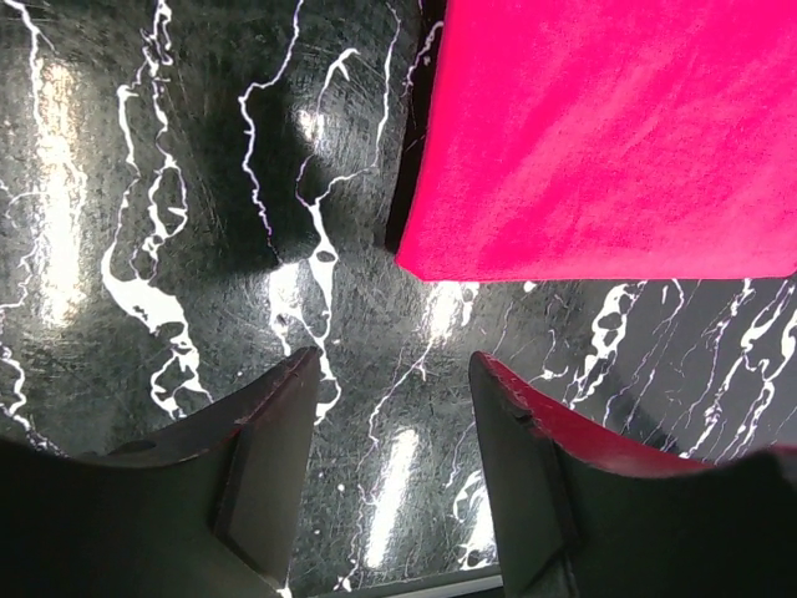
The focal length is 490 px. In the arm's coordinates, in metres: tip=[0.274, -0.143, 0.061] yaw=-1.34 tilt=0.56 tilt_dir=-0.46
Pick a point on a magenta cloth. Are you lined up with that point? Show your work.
Magenta cloth: at (613, 140)
Where the gripper would land: (346, 298)
Offset right in the image ≈ 0.102 m
Offset up in the image ≈ 0.060 m
Image right, in the arm's axes = (cos(yaw), sin(yaw)) = (cos(-1.34), sin(-1.34)) = (0.229, -0.973)
Image up, in the arm's axes = (-sin(yaw), cos(yaw)) = (0.973, 0.229)
Move = offset right × image right + offset up × image up = 0.102 × (0.229, -0.973) + 0.060 × (0.973, 0.229) = (0.082, -0.086) m
New position = tip + move = (0.274, -0.143) + (0.082, -0.086) = (0.356, -0.229) m
Distance to move = √(0.082² + (-0.086)²) = 0.119 m
Lined up (within 0.02 m)? 0.119 ≥ 0.02, so no
